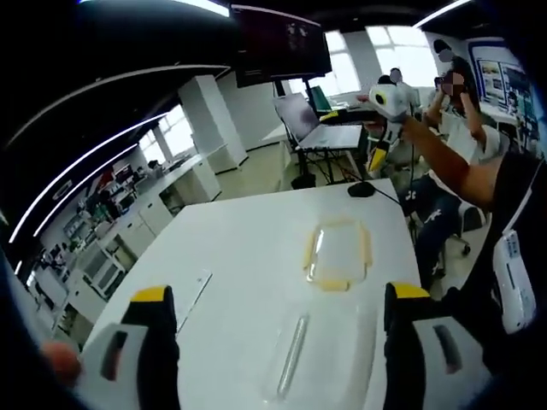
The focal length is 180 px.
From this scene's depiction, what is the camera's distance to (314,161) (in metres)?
2.82

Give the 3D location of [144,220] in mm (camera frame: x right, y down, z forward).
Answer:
(-1705, 213, 1843)

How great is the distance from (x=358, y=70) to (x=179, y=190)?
476.5 centimetres

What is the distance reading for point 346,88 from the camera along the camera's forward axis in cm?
341.2

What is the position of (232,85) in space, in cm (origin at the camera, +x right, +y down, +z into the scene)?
(-127.1, -327.7, 409.6)

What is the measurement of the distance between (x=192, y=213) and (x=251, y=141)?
4.40 metres

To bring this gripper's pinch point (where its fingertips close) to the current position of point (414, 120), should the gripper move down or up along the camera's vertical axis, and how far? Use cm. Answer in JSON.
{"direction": "up", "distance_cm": 23.6}

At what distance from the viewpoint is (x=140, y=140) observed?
16.106 feet

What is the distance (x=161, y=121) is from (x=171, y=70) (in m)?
2.92

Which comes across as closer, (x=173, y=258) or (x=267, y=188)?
(x=173, y=258)

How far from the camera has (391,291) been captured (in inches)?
3.07

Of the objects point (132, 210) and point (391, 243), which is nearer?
point (391, 243)

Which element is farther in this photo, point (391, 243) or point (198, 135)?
point (198, 135)

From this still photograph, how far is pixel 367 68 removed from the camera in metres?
2.94

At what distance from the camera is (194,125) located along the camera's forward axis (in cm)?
379.2

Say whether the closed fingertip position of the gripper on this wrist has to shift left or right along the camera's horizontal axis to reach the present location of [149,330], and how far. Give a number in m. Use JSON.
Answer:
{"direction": "left", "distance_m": 0.055}

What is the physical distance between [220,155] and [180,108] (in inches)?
88.97

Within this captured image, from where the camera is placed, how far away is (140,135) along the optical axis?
4.74 metres

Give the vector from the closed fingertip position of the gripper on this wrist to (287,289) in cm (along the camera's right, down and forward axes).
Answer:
(2.5, 15.2, 26.7)

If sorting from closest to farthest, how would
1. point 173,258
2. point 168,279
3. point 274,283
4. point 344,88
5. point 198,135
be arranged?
1. point 274,283
2. point 168,279
3. point 173,258
4. point 344,88
5. point 198,135

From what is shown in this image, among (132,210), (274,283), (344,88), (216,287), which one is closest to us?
(274,283)

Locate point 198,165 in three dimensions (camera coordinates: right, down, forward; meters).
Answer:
(-1.352, -0.664, 2.820)

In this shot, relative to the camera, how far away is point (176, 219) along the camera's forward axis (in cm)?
100.7

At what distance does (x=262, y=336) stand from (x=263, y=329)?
1.9 cm

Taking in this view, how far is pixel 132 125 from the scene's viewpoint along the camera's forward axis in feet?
11.61

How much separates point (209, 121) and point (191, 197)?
186.8cm

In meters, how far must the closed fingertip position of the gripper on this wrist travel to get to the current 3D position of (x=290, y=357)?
0.27
